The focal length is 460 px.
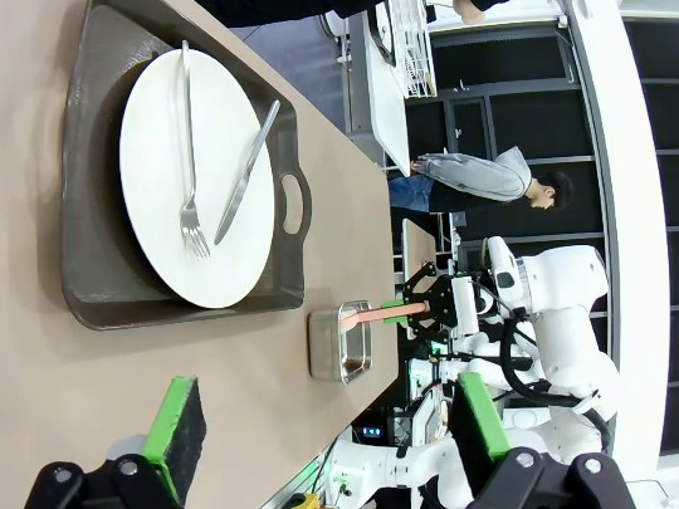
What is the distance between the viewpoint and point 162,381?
0.38 meters

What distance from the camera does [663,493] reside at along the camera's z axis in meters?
2.94

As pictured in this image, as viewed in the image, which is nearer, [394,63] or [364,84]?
[364,84]

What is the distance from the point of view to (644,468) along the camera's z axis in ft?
10.54

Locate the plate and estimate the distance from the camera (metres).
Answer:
(147, 152), 0.354 metres

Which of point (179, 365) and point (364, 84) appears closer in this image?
point (179, 365)

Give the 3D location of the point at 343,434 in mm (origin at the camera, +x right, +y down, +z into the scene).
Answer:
(15, 500, 1209)

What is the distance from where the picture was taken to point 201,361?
434 mm

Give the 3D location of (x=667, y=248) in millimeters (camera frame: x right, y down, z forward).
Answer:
(2849, -63, 3267)

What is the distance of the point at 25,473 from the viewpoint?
0.23 meters

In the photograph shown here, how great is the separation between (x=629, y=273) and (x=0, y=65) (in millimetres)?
4158

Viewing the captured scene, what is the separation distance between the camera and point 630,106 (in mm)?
3394

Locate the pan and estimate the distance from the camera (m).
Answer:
(330, 351), 0.661 m

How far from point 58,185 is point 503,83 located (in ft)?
14.95

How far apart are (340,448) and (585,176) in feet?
12.06

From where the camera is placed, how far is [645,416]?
3252 mm

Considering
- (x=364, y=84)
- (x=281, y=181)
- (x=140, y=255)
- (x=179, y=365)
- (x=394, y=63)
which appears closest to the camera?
(x=140, y=255)

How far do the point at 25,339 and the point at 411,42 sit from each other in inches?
76.54

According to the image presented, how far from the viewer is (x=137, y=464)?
0.311 ft
